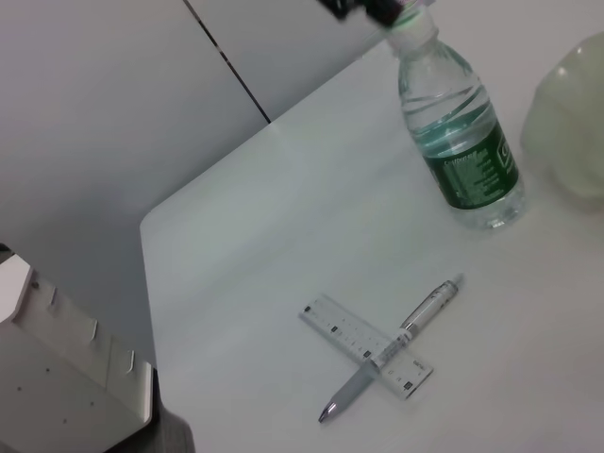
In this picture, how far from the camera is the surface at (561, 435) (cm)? 31.2 cm.
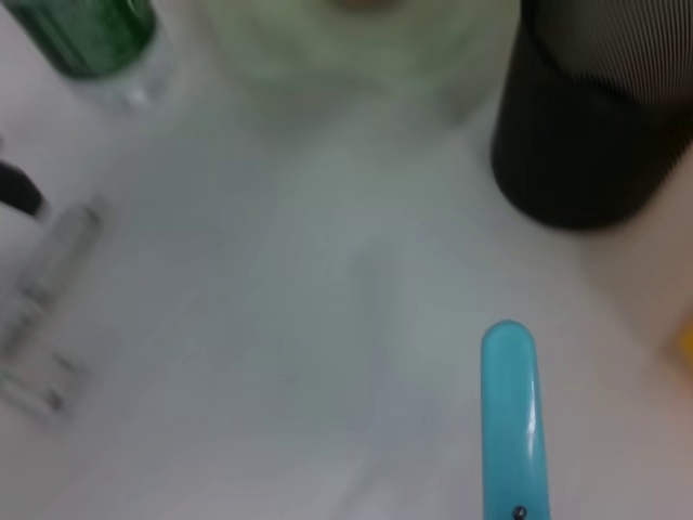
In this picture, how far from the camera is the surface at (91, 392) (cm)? 29.9 cm.
